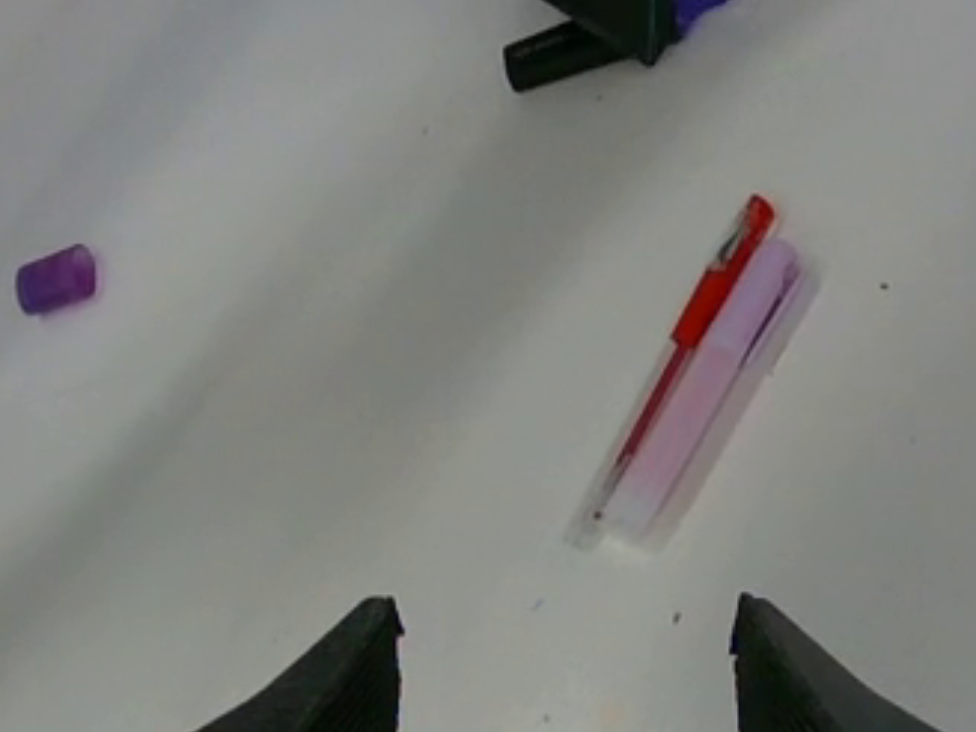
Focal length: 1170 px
fingertip distance (the pale pink pen located at x=772, y=278): 10.9 in.
jaw tip to the small purple cap located at x=63, y=278 distance: 16.9 in.
